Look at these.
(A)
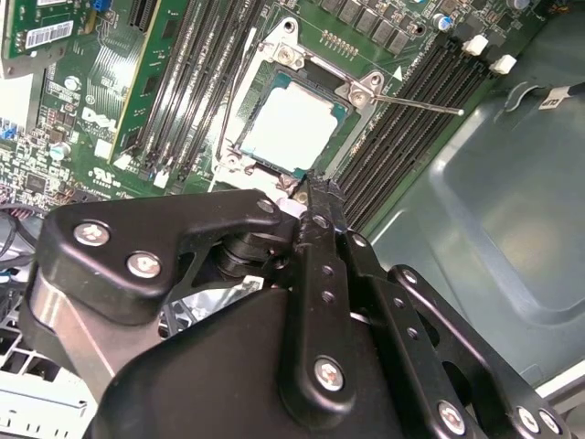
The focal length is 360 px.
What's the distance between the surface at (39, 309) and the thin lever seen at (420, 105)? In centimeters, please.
Approx. 20.8 cm
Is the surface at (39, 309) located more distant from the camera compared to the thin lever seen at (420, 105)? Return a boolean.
False
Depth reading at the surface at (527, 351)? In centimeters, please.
Approx. 13.6 cm
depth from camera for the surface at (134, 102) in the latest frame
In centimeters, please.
Approx. 18.1 cm
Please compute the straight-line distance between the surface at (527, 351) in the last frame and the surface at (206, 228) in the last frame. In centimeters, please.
Approx. 12.9 cm
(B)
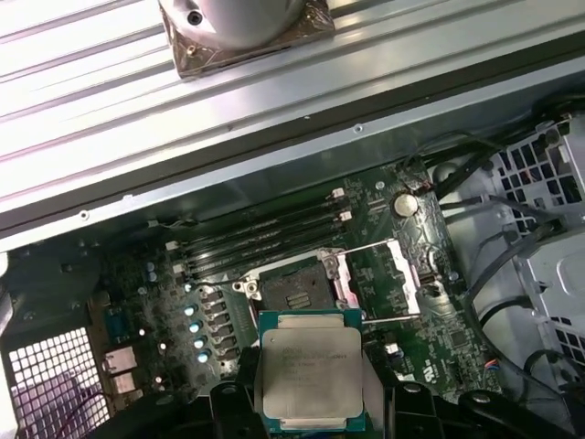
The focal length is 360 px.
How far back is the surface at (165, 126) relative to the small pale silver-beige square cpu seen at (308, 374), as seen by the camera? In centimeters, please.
Approx. 20.0 cm
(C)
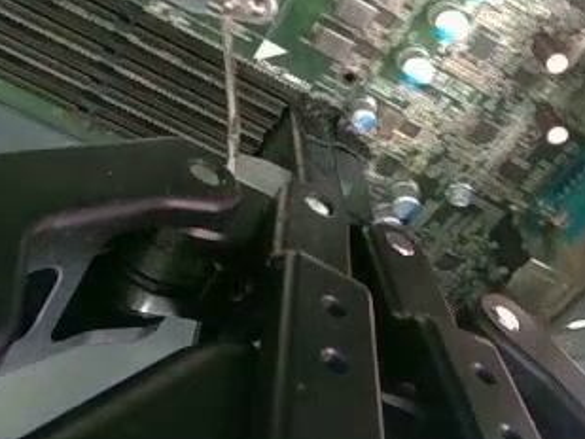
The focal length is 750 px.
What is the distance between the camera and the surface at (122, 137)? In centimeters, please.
Approx. 22.1 cm
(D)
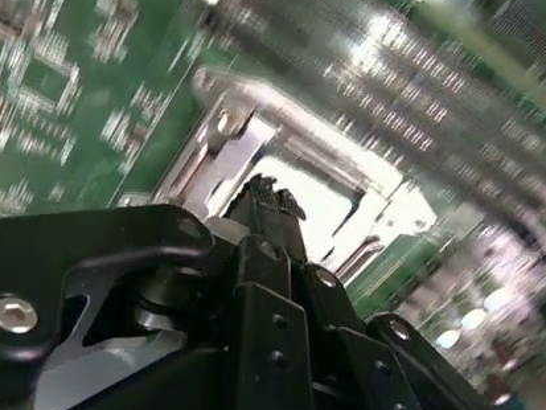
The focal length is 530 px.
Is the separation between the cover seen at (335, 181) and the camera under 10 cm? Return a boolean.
False
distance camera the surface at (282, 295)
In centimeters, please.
Approx. 10.6 cm
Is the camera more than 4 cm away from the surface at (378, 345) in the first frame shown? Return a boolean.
True
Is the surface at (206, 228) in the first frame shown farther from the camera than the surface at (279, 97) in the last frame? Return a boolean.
False
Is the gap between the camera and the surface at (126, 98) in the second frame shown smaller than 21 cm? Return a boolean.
False
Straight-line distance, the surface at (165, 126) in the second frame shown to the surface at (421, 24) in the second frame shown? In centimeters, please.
Approx. 27.0 cm
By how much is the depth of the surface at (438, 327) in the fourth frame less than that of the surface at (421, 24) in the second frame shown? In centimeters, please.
12.6 cm
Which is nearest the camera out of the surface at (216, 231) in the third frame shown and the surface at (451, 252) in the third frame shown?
The surface at (216, 231) in the third frame shown
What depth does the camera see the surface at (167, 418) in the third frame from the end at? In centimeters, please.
Approx. 10.0 cm
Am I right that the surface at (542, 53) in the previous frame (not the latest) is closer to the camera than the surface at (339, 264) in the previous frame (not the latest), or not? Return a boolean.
False
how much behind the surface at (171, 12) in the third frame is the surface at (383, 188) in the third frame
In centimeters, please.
Approx. 3.3 cm
